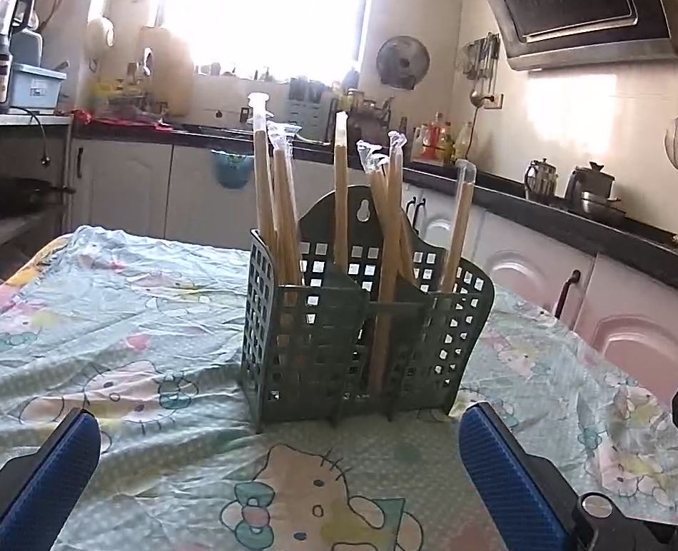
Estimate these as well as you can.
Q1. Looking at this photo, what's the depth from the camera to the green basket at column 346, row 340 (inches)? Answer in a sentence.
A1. I'd estimate 11.5 inches.

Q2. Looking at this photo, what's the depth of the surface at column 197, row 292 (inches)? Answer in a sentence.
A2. I'd estimate 19.4 inches.

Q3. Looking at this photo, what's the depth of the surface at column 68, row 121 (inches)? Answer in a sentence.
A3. I'd estimate 53.7 inches.

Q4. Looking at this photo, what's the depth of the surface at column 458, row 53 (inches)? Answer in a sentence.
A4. I'd estimate 87.2 inches.

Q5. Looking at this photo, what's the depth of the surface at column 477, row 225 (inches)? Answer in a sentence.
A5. I'd estimate 42.5 inches.

